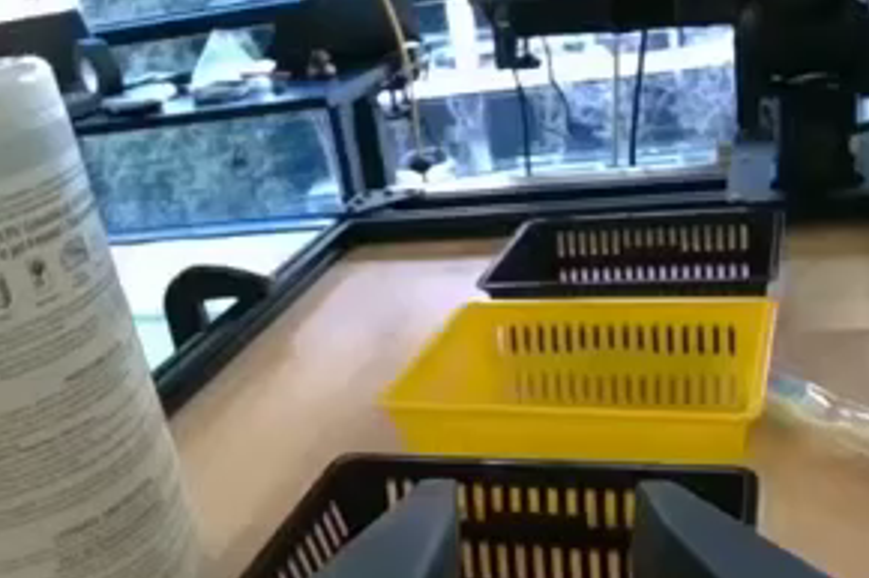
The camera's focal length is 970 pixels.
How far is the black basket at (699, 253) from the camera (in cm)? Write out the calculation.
True span: about 15.9 cm
Edges: (501, 255), (777, 250)
Apparent span = sqrt((777 - 501)^2 + (255 - 250)^2) = 276 px
Depth = focal length * true span / apparent span = 970 * 15.9 / 276 = 55.9 cm
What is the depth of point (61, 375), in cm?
30.9
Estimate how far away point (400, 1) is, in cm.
237.6
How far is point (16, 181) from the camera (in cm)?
29.0
